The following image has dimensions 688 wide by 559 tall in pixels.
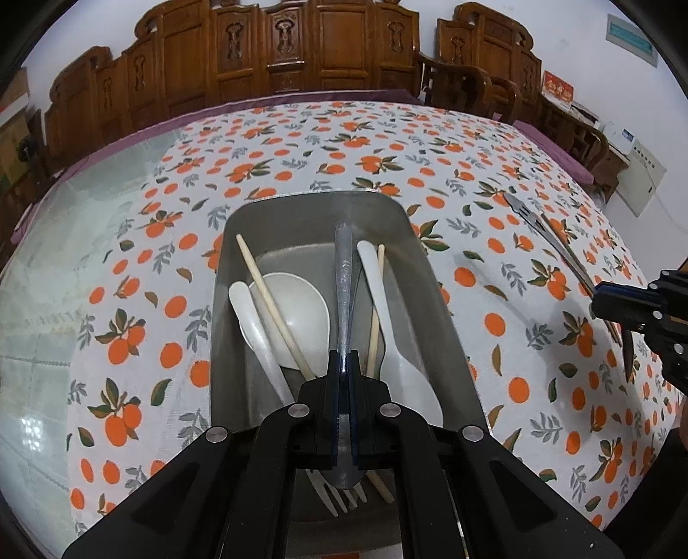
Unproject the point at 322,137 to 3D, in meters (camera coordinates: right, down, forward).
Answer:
(-0.032, -0.235, 0.352)

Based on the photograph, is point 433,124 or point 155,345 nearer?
point 155,345

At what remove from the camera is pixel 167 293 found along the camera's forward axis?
0.191 m

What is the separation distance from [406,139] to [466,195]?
0.156 m

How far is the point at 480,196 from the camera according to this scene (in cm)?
28.6

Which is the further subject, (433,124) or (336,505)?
(433,124)

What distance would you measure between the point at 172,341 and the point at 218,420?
0.330 feet

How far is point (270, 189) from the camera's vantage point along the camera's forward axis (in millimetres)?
269

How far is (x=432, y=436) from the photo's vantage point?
0.217 ft

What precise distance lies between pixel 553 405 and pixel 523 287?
0.113 metres

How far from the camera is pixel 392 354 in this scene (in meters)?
0.166

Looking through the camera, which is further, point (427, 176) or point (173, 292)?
point (427, 176)

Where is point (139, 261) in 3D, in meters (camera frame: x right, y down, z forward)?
(-0.207, -0.031, 0.210)

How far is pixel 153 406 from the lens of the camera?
0.456ft

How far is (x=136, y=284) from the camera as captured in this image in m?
0.194

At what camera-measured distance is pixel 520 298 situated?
20.2 centimetres

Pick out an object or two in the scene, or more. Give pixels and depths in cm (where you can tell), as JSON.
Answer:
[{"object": "fork", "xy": [323, 494], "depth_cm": 11.7}, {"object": "grey metal tray", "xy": [414, 287], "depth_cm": 17.2}, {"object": "plain metal spoon", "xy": [343, 275]}]

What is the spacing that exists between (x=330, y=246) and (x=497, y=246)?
172mm
